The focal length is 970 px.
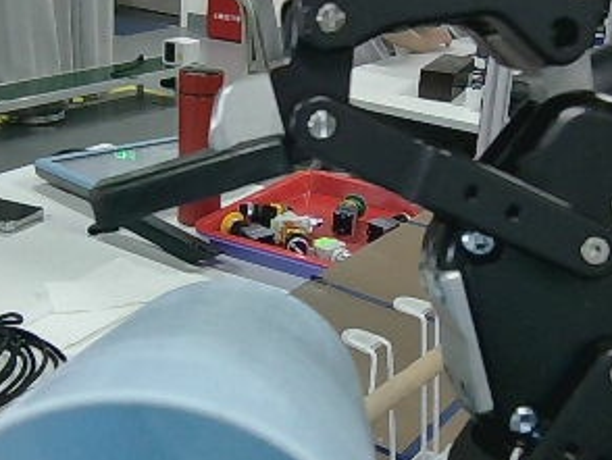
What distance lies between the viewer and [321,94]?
0.18m

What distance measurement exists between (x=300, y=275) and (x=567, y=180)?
3.394ft

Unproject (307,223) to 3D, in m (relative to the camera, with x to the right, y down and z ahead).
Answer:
(0.002, -0.009, 1.329)

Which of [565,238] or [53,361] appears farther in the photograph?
[53,361]

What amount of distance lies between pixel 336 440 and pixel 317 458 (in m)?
0.01

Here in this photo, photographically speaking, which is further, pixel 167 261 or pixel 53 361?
pixel 167 261

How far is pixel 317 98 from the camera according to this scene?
176mm

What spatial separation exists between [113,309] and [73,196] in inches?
15.20

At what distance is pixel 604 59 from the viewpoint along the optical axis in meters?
0.20

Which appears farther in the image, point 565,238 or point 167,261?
point 167,261

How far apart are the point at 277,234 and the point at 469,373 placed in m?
1.10

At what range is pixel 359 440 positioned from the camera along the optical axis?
0.521 feet

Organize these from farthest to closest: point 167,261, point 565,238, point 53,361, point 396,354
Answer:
point 167,261 > point 53,361 > point 396,354 > point 565,238

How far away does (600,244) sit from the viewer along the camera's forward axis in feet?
0.60

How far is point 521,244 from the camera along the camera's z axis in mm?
181

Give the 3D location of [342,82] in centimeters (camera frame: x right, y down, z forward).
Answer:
(0.7, -2.8, 18.0)

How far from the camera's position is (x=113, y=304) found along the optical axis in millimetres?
1143

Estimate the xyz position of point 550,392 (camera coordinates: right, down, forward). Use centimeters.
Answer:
(4.9, 3.2, 19.1)

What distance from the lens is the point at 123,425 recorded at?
20.1 cm

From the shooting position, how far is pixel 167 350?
0.15m

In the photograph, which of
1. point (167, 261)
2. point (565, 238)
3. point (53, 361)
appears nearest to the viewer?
point (565, 238)

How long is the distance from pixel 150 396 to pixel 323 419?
2.9 centimetres

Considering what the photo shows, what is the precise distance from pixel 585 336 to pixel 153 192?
8.9 cm
